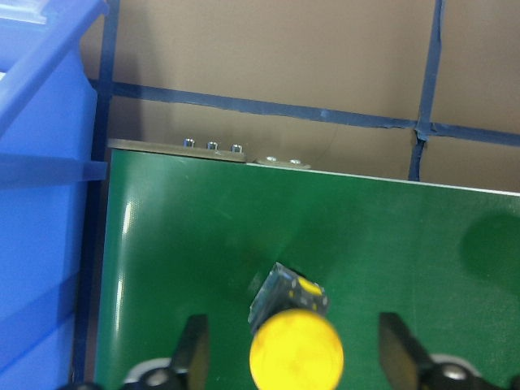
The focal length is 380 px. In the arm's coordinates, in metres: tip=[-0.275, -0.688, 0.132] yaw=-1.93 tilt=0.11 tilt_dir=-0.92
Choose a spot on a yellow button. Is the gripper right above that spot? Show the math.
Yellow button: pixel (296, 349)
Where the gripper would land: (288, 321)
Gap right in the image ≈ 0.003 m
Gap up in the image ≈ -0.012 m
Image right, in the arm's axes = (cos(yaw), sin(yaw)) = (cos(-1.93), sin(-1.93)) = (-0.352, -0.936)
Image up, in the arm's axes = (-sin(yaw), cos(yaw)) = (0.936, -0.352)
Move = gap right × image right + gap up × image up = 0.003 × (-0.352, -0.936) + (-0.012) × (0.936, -0.352) = (-0.012, 0.001) m
New position = tip + move = (-0.275, -0.688) + (-0.012, 0.001) = (-0.287, -0.687) m
Length of the move = √((-0.012)² + 0.001²) = 0.012 m
Lined up (within 0.02 m)? 0.012 < 0.02, so yes
